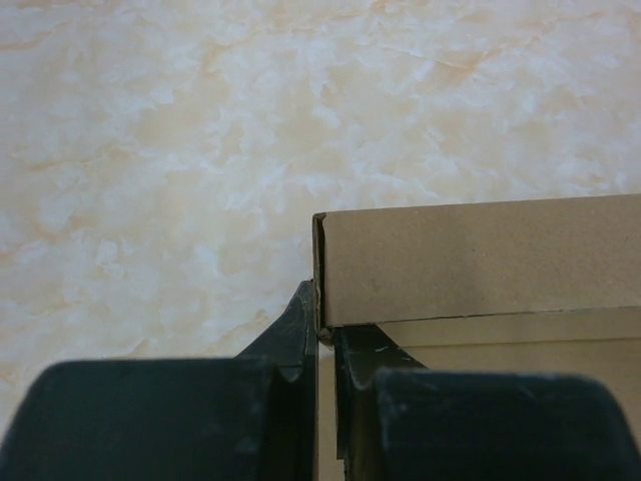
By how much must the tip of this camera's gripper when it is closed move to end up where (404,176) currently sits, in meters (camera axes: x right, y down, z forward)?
(0.053, -0.064, 0.121)

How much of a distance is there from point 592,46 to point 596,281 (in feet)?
1.04

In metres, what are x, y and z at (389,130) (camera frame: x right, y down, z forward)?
(0.046, -0.081, 0.285)

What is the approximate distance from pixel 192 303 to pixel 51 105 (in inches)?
8.06

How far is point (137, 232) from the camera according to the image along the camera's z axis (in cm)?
25.9

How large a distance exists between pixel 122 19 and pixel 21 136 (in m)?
0.13

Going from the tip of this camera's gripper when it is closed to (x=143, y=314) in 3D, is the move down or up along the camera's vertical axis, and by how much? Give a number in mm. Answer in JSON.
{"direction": "down", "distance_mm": 25}

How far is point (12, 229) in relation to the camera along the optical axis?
261mm

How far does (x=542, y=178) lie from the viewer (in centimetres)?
26.8

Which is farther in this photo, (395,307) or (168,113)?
(168,113)

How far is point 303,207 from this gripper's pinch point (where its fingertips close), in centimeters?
12.2

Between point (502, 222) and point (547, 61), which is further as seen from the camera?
point (547, 61)

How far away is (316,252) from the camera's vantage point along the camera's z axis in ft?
0.32

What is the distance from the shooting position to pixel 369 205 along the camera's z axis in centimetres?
26.3

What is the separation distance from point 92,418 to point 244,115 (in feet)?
0.94

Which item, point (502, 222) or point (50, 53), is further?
point (50, 53)

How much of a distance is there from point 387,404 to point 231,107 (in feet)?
0.98

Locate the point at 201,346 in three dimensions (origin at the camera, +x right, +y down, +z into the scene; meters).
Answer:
(-0.073, 0.062, 0.230)

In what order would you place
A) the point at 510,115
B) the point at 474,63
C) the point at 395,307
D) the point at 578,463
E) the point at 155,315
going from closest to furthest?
1. the point at 578,463
2. the point at 395,307
3. the point at 155,315
4. the point at 510,115
5. the point at 474,63

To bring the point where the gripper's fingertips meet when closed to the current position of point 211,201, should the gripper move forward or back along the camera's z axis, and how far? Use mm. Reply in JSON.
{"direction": "forward", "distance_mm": 117}

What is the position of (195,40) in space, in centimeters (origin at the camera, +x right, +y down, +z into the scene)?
(-10.9, -16.8, 32.5)

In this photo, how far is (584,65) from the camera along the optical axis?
0.31 m

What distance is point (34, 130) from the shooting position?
29.3 cm

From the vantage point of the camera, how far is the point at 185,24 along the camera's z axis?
1.092ft

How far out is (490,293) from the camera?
9.1cm

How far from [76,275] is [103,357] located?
5.8cm

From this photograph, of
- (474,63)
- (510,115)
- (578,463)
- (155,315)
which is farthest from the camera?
(474,63)
